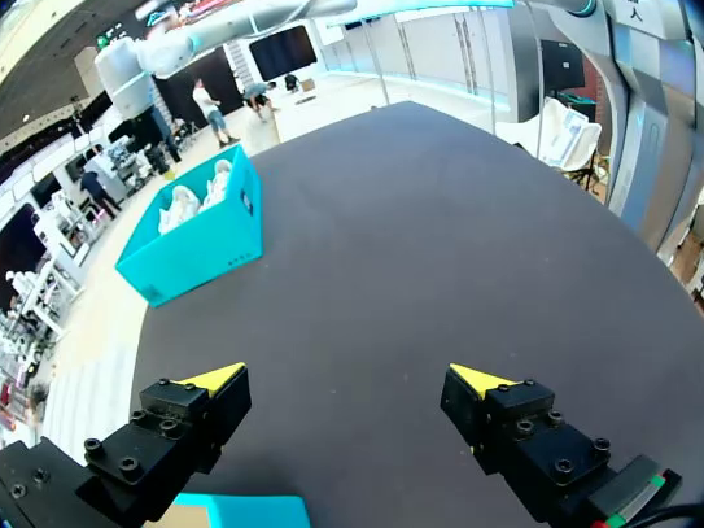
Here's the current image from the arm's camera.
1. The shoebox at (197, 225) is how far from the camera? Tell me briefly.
The estimated depth of the shoebox at (197, 225) from the camera is 414 millimeters.
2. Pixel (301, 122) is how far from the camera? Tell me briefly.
The estimated depth of pixel (301, 122) from the camera is 3988 millimeters.
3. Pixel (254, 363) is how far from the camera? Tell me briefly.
The estimated depth of pixel (254, 363) from the camera is 347 millimeters.
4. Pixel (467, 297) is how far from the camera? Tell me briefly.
The estimated depth of pixel (467, 297) from the camera is 332 millimeters.
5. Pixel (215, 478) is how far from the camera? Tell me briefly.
The estimated depth of pixel (215, 478) from the camera is 234 millimeters.
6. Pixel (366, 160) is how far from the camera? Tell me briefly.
The estimated depth of pixel (366, 160) from the camera is 665 millimeters.
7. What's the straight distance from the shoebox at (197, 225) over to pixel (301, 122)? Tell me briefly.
The distance separating the shoebox at (197, 225) and pixel (301, 122) is roughly 4248 millimeters.
